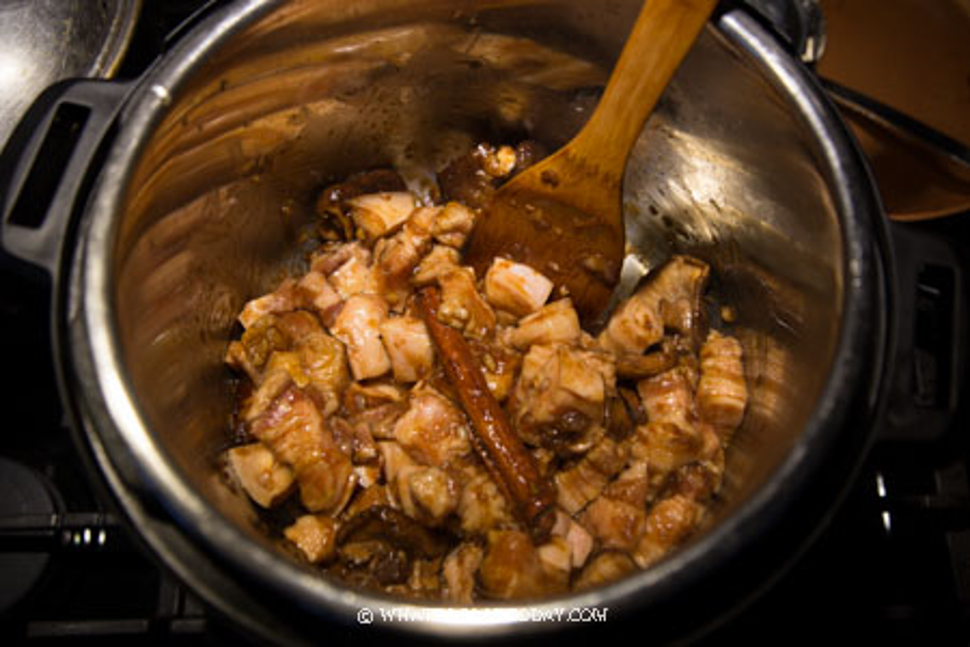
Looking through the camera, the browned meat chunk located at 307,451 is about 33 centimetres away.
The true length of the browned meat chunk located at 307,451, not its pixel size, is 5 centimetres.
